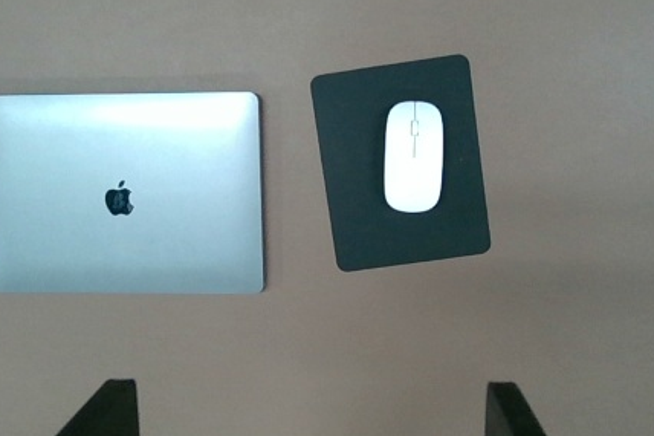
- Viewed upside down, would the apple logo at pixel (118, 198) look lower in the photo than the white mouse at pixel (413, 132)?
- no
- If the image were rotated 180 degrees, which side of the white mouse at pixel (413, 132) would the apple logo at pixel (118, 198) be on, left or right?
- right
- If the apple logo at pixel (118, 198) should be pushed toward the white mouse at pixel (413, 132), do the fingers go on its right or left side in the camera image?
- left
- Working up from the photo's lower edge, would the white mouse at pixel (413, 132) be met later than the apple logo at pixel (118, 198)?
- yes
